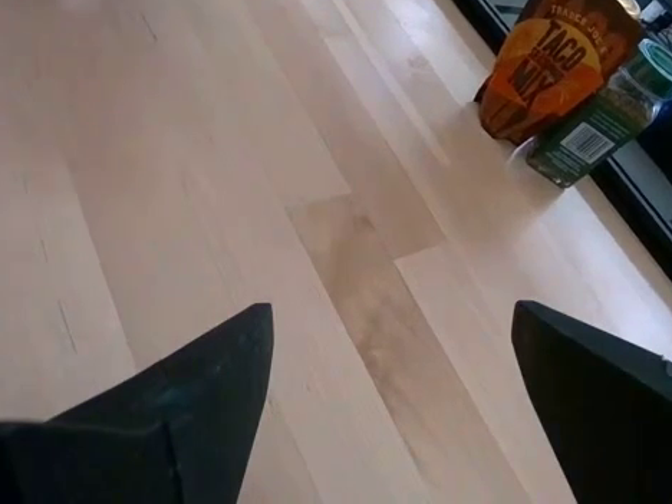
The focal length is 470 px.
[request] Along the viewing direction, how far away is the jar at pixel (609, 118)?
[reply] About 0.322 metres from the camera.
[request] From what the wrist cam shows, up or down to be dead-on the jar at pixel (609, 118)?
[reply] Up.
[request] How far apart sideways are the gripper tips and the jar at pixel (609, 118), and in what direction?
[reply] My estimate is 0.169 metres to the right.
